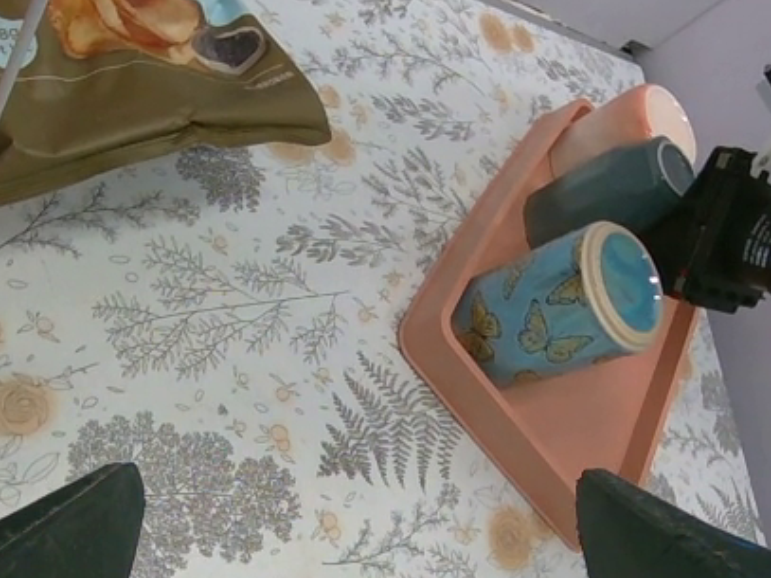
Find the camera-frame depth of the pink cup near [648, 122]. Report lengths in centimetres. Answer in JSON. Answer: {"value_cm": 57.2}
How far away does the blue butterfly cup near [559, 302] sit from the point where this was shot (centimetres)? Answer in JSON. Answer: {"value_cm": 44.2}
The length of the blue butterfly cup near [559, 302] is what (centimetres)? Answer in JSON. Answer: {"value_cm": 12.9}
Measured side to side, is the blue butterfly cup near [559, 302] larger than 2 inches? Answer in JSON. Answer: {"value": true}
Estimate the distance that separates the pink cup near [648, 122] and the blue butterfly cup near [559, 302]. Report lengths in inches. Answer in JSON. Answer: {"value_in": 9.0}
